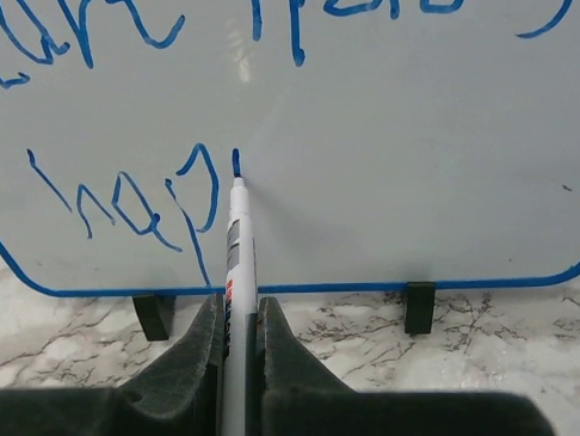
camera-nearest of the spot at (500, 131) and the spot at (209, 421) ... spot at (209, 421)
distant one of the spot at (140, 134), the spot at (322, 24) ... spot at (140, 134)
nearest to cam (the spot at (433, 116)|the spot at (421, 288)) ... spot at (433, 116)
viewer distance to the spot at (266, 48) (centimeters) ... 15
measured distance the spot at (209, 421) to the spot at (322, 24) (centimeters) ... 12
